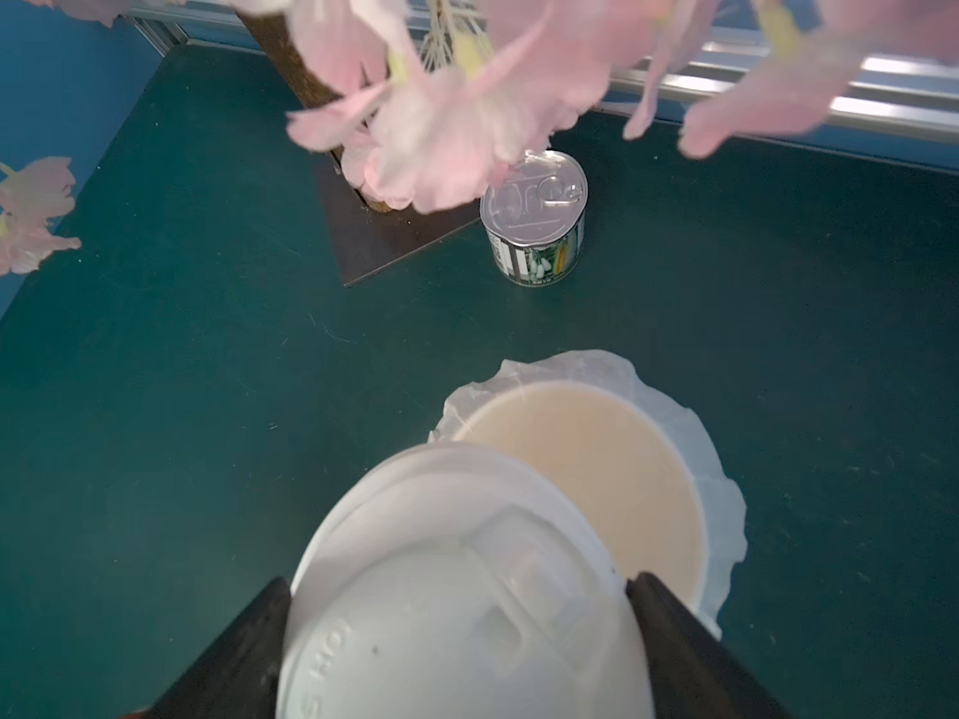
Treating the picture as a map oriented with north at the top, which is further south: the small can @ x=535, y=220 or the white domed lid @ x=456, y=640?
The white domed lid.
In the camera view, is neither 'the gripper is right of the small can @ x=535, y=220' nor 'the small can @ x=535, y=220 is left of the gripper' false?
No.
